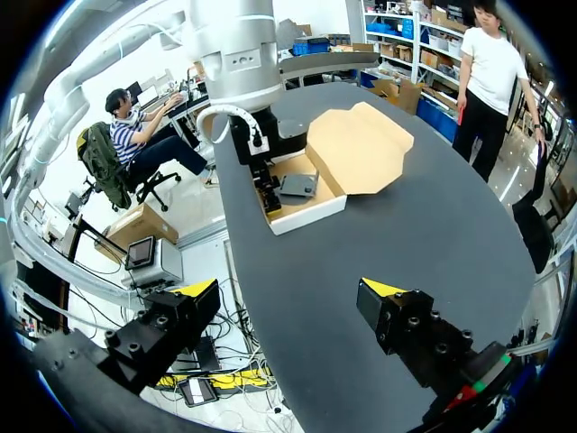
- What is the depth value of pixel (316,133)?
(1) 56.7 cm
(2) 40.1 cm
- (2)
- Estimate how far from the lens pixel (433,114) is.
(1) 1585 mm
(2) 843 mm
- (1)
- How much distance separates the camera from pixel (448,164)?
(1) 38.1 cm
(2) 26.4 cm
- (1)
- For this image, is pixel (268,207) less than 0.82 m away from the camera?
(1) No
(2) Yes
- (2)
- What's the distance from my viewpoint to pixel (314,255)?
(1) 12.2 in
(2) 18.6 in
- (1)
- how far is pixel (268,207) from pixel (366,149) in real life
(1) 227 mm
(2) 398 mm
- (1)
